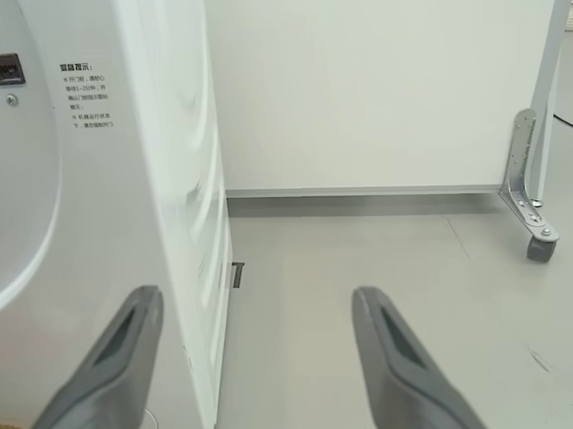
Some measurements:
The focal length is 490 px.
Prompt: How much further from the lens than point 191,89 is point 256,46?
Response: 35.1 centimeters

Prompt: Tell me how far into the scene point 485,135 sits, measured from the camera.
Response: 96.7 centimeters

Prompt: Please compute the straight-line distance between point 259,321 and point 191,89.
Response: 40.0 centimeters

